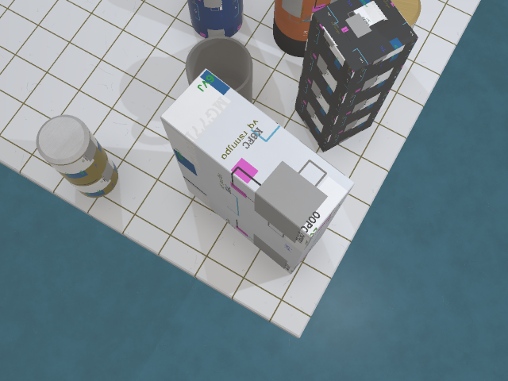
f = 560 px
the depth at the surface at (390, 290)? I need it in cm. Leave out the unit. 137.0
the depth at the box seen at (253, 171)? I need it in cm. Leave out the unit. 44.9
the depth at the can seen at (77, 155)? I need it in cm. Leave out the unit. 55.1
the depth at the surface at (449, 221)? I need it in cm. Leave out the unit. 141.8
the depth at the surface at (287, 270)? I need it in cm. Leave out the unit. 64.1
